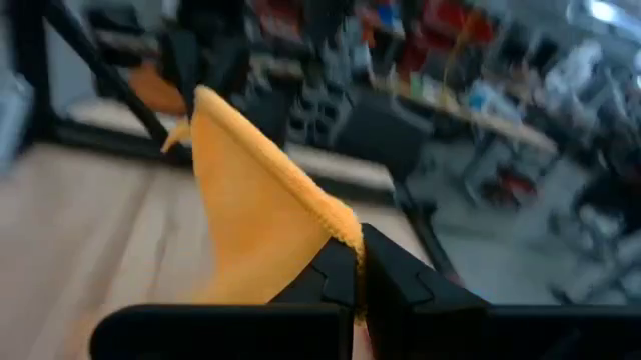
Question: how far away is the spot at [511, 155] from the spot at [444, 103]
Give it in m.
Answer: about 1.36 metres

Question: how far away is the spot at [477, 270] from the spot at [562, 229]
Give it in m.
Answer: about 1.71 metres

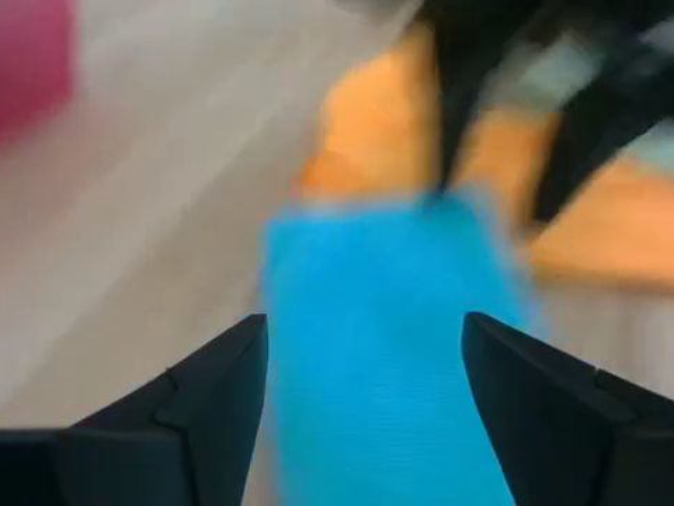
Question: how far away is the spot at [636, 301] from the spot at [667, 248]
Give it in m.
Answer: about 0.05 metres

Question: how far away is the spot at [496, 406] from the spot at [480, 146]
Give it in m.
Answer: about 0.23 metres

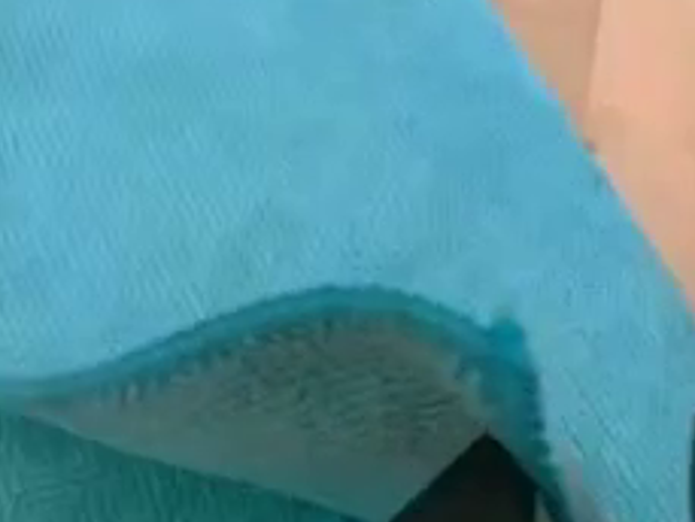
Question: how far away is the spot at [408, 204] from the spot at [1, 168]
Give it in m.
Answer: about 0.08 metres

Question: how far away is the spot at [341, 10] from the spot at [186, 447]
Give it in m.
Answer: about 0.12 metres

